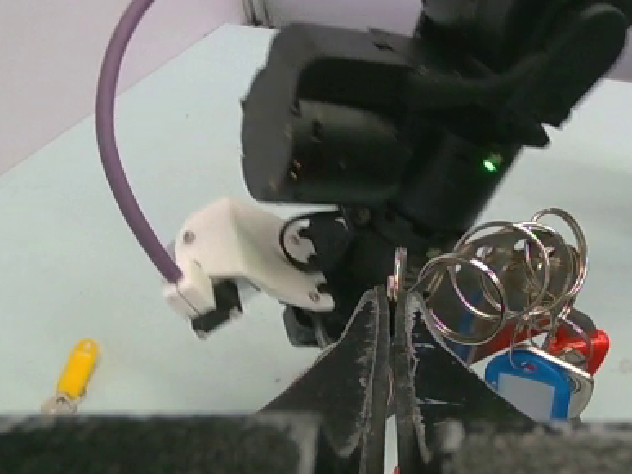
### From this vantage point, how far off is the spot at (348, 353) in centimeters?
10.6 centimeters.

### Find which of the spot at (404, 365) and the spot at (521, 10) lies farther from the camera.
The spot at (521, 10).

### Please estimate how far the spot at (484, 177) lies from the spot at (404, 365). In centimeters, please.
20.3 centimeters.

